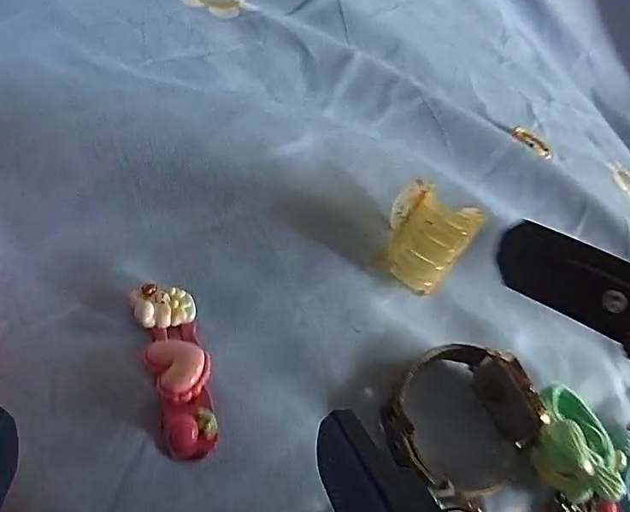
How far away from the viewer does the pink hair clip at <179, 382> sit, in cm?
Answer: 14.5 cm
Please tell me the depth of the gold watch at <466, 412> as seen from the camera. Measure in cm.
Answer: 18.9 cm
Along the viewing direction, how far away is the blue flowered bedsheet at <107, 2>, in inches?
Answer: 9.6 in
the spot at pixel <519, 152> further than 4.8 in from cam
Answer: yes
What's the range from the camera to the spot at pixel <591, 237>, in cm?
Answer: 27.8 cm
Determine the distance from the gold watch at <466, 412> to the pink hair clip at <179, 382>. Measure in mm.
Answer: 109 mm
